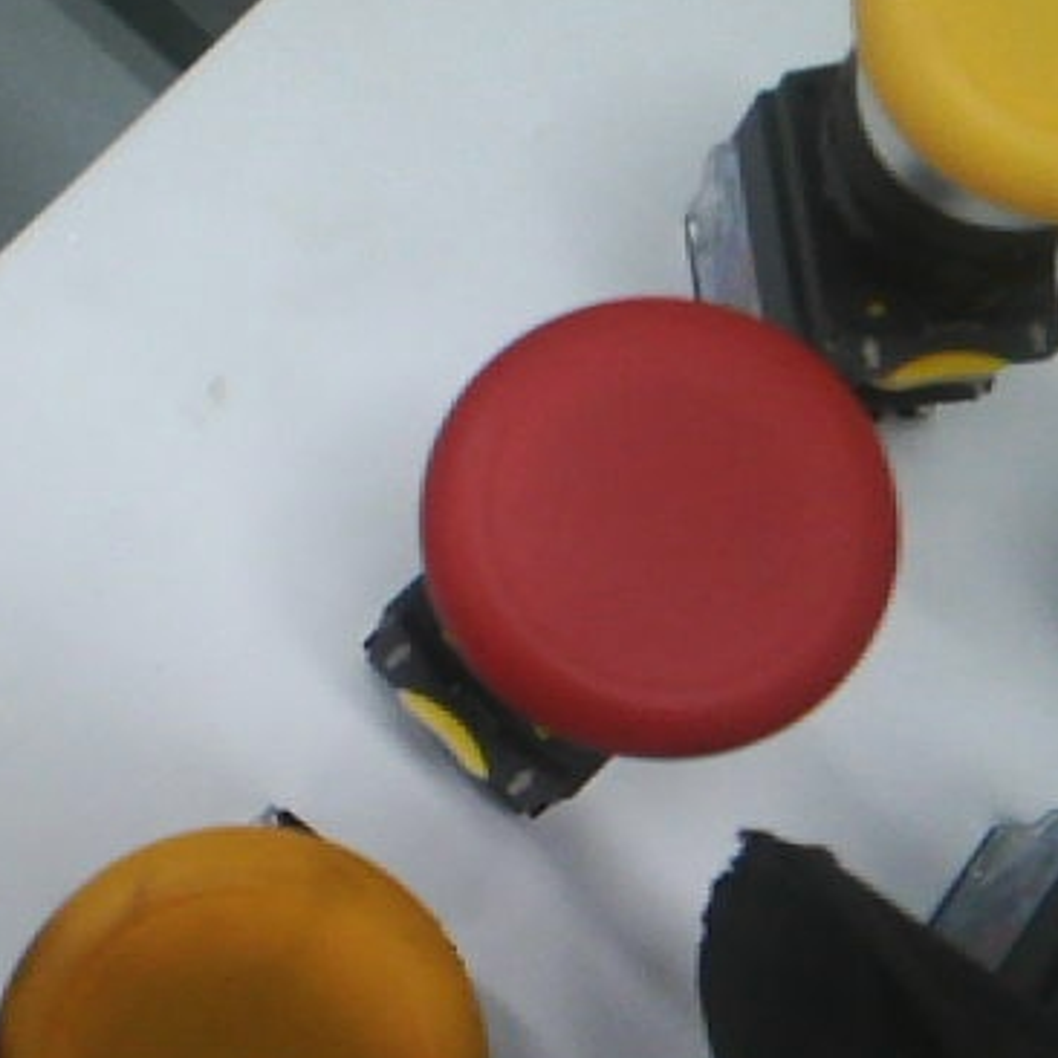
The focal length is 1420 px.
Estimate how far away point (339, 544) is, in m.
0.19
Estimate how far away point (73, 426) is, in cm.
19.1
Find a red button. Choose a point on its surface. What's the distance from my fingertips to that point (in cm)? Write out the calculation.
Where the fingertips would meet: pixel (338, 1023), depth ≈ 11.6 cm
Red button: pixel (666, 530), depth ≈ 11.3 cm
Forward = object depth - fingertip depth = 11.3 - 11.6 = -0.3 cm
Right of the fingertips ≈ 2.6 cm
Down from the fingertips ≈ -4.0 cm
Distance = sqrt(forward^2 + right^2 + down^2) = sqrt((-0.3)^2 + 2.6^2 + (-4.0)^2) = 4.8 cm
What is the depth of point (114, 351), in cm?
19.3
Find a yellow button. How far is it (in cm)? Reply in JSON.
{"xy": [241, 1053], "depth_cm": 10.6}
